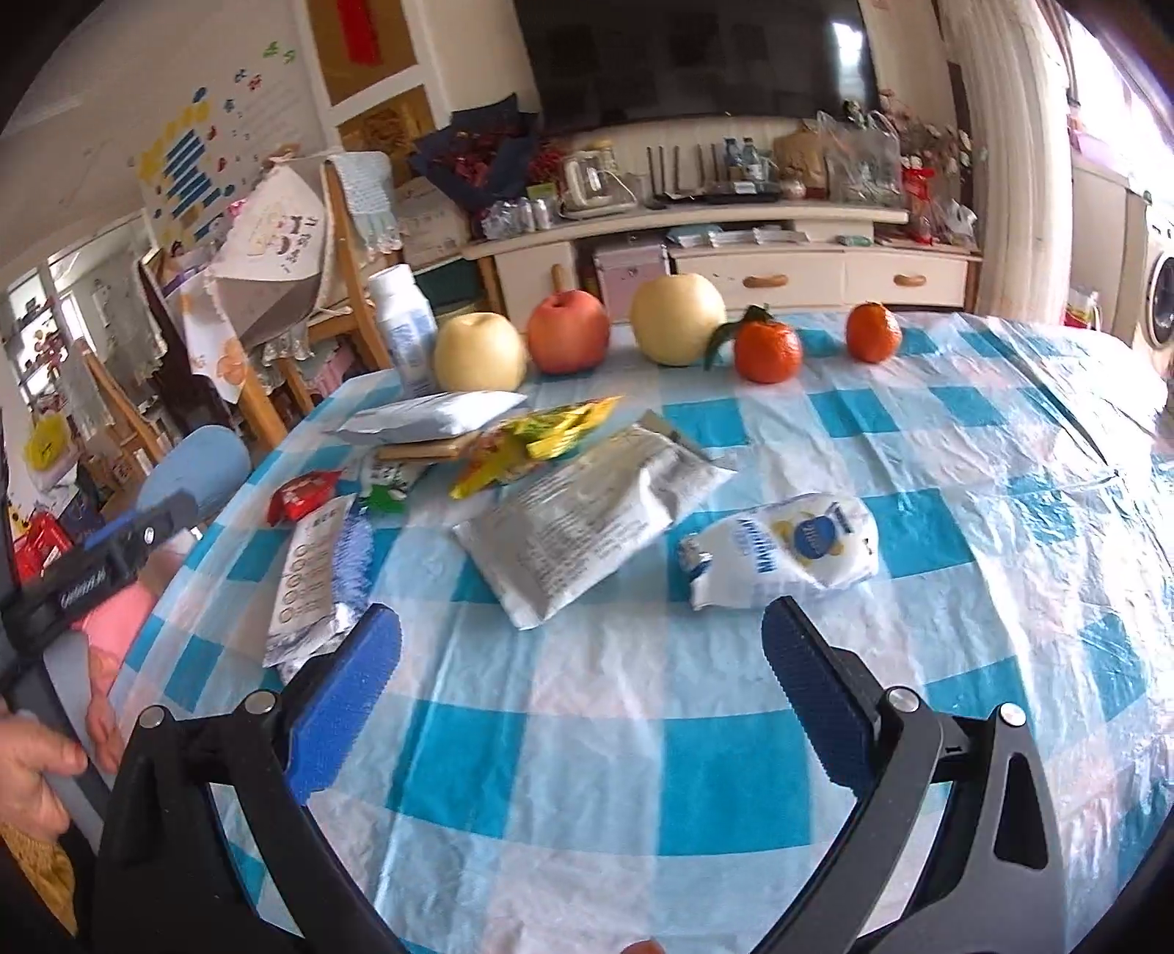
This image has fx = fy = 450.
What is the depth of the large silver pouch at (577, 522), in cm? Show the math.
Real span ≈ 13.2 cm
Endpoints: (487, 583), (694, 444)
Apparent span = √((694 - 487)² + (583 - 444)²) = 249 px
Distance from the camera = focal length · real span / apparent span = 450 · 13.2 / 249 = 23.9 cm
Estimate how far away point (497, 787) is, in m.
0.143
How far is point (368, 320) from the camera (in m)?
1.232
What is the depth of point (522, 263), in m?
1.272
